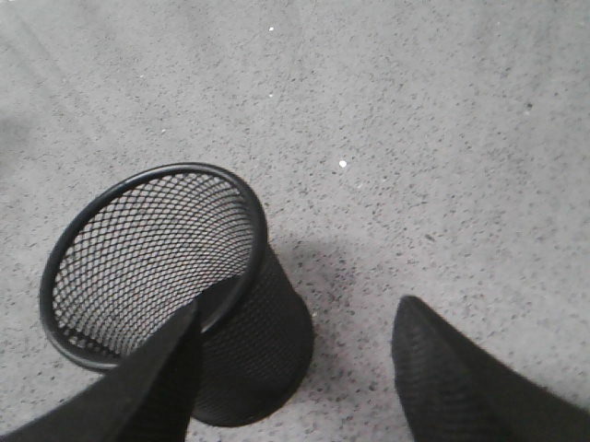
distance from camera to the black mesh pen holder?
22.5 cm.
